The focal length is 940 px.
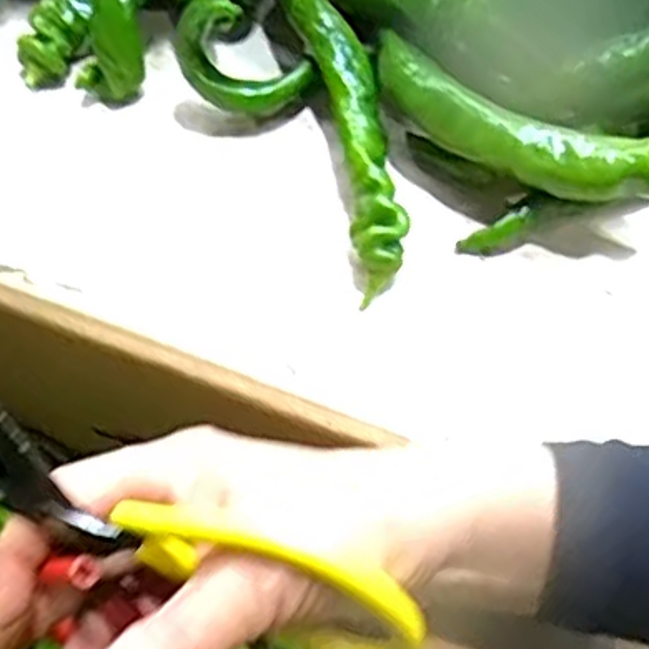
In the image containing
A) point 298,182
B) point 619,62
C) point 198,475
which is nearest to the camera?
point 198,475

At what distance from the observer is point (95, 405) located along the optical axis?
435 millimetres

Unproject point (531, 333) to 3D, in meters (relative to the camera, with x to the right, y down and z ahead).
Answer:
(0.116, 0.005, 0.528)

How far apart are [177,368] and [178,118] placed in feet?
0.890

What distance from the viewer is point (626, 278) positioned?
54.4 centimetres

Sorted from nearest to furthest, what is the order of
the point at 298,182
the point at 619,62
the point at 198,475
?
the point at 198,475
the point at 619,62
the point at 298,182

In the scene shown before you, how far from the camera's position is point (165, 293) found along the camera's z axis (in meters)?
0.530

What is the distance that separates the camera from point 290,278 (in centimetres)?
54.7

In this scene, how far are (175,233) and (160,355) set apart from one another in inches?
7.89

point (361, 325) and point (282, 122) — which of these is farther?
point (282, 122)

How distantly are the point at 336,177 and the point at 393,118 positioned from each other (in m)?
0.051

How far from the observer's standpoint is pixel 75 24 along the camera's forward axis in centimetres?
58.7

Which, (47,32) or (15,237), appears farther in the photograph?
(47,32)

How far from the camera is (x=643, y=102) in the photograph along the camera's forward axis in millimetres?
537

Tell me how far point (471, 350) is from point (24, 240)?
25.6 cm

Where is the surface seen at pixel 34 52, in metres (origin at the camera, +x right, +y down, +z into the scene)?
(-0.176, -0.165, 0.583)

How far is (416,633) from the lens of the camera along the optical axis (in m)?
0.260

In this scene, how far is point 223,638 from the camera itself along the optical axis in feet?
0.815

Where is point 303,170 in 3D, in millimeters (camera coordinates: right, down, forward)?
(-13, -94, 581)

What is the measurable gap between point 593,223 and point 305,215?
0.560 ft

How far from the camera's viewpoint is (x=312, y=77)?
58.2 cm

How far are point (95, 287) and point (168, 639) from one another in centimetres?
30.4

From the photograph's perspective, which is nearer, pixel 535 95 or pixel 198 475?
pixel 198 475
